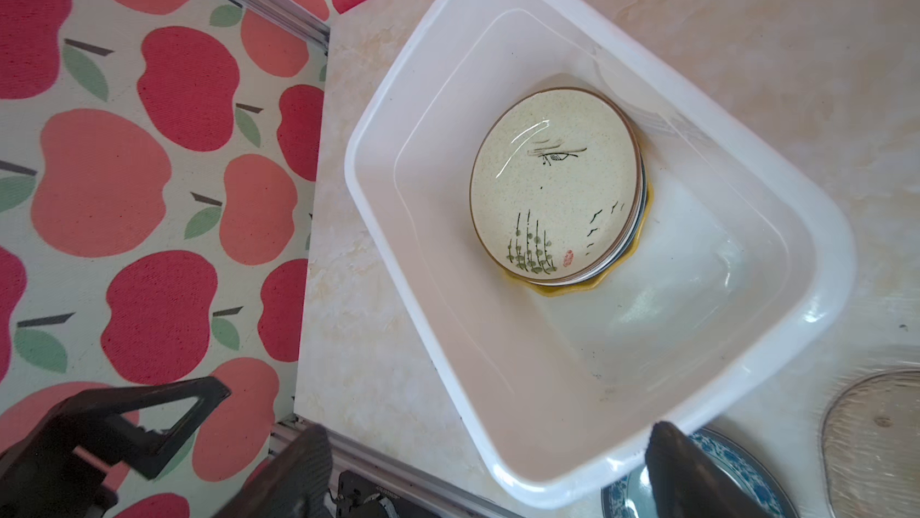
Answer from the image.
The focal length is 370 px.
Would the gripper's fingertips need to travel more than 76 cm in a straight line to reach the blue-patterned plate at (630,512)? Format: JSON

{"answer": false}

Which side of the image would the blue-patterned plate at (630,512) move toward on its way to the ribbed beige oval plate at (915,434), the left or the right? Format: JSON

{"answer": "right"}

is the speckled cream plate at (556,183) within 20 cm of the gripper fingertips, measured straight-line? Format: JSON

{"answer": false}

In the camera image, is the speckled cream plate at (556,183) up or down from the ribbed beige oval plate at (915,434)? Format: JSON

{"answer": "up"}

